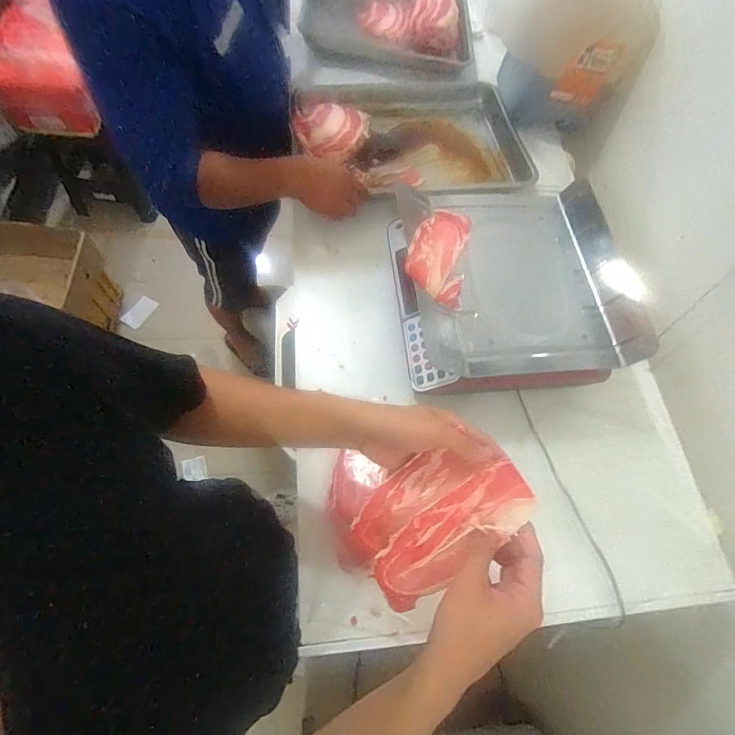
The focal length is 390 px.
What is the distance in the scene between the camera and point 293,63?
3.300 ft

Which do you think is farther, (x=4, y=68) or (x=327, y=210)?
(x=4, y=68)

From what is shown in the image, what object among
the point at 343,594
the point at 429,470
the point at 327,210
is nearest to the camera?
the point at 429,470

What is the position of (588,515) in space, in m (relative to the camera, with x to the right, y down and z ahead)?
(0.351, 0.236, 0.626)

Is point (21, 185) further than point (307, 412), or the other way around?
point (21, 185)

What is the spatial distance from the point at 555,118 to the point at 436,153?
0.973 feet

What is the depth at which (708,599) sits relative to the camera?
0.578 m

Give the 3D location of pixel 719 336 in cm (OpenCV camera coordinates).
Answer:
(60.9, -5.4, 68.1)

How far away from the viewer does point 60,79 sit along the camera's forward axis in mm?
1429

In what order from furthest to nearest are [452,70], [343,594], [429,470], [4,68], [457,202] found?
[4,68]
[452,70]
[457,202]
[343,594]
[429,470]

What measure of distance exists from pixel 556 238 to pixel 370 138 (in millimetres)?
487

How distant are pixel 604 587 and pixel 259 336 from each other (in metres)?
1.395

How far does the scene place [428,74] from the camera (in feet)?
3.235

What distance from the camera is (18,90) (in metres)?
1.425

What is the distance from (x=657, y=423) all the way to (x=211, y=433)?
72.0 centimetres

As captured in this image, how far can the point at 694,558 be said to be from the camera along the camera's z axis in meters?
0.605

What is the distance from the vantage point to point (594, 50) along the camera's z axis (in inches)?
31.80

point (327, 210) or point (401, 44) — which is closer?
point (327, 210)

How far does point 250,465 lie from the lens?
61.06 inches

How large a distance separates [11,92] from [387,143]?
151.1cm

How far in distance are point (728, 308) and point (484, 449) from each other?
59.5 centimetres

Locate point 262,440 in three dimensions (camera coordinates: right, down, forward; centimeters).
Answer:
(-11.9, 8.3, 44.6)

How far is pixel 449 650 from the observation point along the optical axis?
34.1 centimetres
